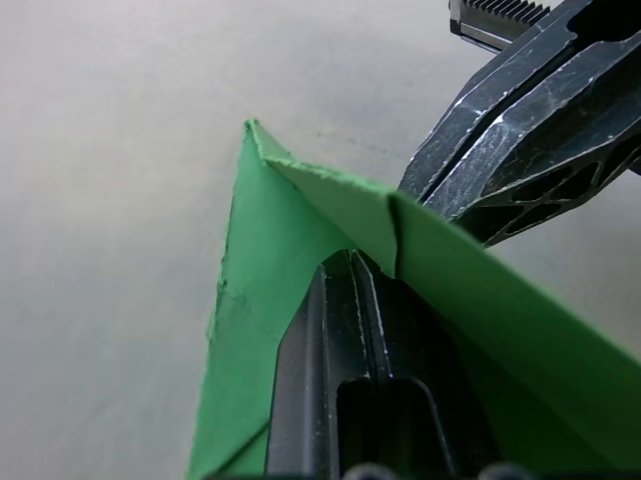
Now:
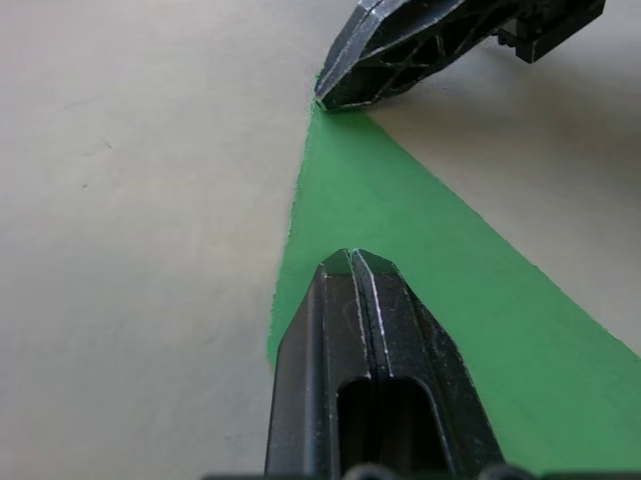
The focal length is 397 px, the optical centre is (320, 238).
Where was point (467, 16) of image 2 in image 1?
moved
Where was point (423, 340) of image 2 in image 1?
on the gripper
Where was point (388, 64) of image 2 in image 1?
moved
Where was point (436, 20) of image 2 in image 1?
moved
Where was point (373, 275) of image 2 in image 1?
on the gripper
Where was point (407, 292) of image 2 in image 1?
on the gripper
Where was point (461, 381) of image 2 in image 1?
on the gripper
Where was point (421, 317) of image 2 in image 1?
on the gripper
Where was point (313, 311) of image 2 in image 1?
on the gripper
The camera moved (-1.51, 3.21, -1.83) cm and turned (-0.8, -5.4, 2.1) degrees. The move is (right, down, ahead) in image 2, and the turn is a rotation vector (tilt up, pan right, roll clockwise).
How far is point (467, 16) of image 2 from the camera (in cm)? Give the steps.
Same point in image 1: it moved, so can't triangulate
Depth by eye ≈ 10.7 cm
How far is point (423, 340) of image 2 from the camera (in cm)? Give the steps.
Same point in image 1: it moves with the camera, so can't triangulate
Depth by eye ≈ 6.5 cm
